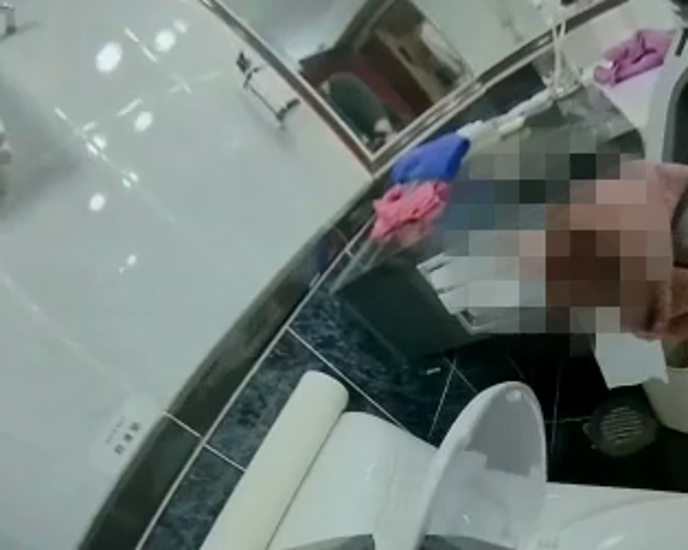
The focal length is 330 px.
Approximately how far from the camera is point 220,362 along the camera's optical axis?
18.50 inches

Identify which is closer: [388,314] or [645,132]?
[645,132]

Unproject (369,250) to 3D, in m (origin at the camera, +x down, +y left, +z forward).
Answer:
(-0.048, -0.049, 0.673)

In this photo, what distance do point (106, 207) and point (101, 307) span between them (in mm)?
154

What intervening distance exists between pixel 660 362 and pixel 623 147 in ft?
1.068

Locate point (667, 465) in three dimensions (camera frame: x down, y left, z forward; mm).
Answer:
(413, -786, 485)

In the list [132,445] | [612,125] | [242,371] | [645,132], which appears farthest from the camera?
[242,371]

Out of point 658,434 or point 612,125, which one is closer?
point 612,125

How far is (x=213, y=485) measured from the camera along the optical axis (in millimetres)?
389

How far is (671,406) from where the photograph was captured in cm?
49.5

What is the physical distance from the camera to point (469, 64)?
81.5 centimetres

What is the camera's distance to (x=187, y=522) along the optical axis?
1.139ft

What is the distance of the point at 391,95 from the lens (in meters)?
0.838

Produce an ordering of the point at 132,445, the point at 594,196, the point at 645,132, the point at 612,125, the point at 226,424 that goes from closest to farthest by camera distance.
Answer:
the point at 594,196 → the point at 645,132 → the point at 612,125 → the point at 132,445 → the point at 226,424

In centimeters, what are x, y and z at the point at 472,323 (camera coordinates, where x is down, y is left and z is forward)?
(7.6, -21.6, 53.4)

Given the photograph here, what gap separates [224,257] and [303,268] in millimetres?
144

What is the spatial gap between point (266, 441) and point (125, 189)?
43.4 cm

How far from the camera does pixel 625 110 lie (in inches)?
12.72

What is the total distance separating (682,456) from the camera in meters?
0.469

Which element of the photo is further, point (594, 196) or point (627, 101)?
point (627, 101)

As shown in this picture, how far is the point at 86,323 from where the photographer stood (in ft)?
1.284

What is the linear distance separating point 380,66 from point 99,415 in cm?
92.2

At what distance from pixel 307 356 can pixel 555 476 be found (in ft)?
2.650
